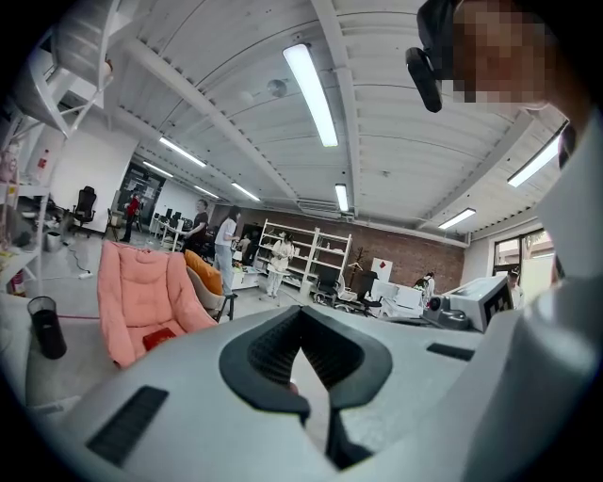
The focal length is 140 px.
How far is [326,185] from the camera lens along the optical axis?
344.0 cm

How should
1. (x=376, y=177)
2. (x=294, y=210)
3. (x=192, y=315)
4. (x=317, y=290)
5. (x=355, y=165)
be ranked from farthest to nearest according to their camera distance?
(x=294, y=210)
(x=317, y=290)
(x=376, y=177)
(x=355, y=165)
(x=192, y=315)

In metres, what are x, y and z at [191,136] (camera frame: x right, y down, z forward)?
(-2.333, -2.240, 2.255)

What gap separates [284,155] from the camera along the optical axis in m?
2.631

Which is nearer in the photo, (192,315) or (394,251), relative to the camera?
(192,315)

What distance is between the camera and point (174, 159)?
10.869ft

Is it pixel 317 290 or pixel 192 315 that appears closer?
pixel 192 315

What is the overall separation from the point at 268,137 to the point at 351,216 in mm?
3230

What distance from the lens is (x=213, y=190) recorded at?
5.158 metres

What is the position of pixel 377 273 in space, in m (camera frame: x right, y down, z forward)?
(2.132, 0.960, 3.497)

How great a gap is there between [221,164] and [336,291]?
15.449 ft

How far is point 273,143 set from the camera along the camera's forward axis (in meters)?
2.313

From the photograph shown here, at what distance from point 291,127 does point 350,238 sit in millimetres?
3131

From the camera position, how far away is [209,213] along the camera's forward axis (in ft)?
18.442

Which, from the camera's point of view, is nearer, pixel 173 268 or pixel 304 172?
pixel 173 268

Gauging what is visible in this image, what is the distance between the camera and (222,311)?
40.51 inches

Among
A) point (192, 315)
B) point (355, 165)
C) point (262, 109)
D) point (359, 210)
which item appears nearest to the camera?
point (192, 315)

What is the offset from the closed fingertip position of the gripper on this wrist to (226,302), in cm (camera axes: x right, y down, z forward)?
(-67.5, 54.8, 106.1)

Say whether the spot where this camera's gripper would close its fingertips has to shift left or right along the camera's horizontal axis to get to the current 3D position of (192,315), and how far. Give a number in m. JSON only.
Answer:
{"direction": "left", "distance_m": 0.667}

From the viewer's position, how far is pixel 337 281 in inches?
148.34

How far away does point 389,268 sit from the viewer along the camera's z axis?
342.6 cm

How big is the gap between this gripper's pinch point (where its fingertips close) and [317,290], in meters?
3.878

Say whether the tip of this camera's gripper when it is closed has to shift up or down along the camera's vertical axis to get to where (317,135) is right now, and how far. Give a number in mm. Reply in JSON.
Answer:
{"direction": "up", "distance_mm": 1641}

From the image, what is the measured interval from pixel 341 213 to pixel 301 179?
1684 millimetres

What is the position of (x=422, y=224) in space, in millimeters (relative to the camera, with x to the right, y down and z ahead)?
(3536, -389, 3284)

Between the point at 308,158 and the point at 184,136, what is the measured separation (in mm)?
2870

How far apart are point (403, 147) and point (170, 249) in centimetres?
640.3
